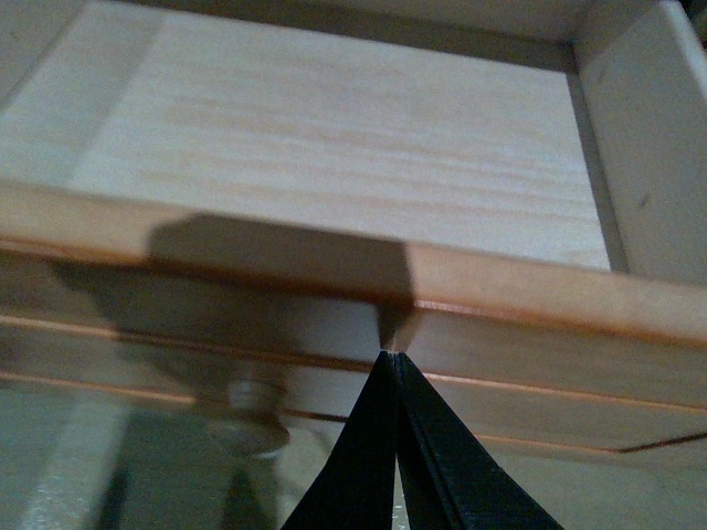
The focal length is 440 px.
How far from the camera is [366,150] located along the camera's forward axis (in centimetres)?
24.6

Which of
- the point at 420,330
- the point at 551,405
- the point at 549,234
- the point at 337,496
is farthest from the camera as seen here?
the point at 549,234

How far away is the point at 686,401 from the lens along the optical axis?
102 mm

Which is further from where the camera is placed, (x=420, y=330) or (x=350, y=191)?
(x=350, y=191)

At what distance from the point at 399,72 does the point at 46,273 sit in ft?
0.849

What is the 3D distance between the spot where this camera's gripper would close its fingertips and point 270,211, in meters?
0.138

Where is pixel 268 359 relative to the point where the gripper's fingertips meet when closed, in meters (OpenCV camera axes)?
(-0.028, -0.001, 0.005)

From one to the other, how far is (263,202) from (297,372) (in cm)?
12.8

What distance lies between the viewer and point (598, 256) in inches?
8.80

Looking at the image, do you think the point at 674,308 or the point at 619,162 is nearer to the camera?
the point at 674,308

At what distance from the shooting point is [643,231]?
0.212 m

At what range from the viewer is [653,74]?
218 mm

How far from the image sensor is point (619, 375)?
0.300 ft

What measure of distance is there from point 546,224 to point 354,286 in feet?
0.616

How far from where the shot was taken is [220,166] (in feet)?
0.754

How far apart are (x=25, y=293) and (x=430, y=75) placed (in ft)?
0.874

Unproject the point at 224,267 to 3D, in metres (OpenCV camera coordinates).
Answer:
(-0.021, 0.000, 0.073)

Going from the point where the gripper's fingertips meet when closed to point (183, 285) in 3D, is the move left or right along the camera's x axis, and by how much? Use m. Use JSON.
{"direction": "left", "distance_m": 0.037}

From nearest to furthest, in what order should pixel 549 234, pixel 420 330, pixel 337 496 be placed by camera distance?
pixel 337 496
pixel 420 330
pixel 549 234

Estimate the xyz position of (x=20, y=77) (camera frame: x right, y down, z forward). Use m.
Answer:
(-0.185, -0.107, 0.242)

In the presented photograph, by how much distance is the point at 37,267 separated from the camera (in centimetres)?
7.6

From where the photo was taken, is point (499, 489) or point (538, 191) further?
point (538, 191)

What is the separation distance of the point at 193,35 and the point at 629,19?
0.854 ft

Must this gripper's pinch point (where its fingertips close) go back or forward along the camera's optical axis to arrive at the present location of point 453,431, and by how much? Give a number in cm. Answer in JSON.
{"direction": "back", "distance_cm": 2.7}

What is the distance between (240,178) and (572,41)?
0.854 ft

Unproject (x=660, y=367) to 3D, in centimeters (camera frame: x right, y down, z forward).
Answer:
(6.0, 1.9, 8.5)

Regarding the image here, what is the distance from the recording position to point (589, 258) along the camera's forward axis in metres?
0.222
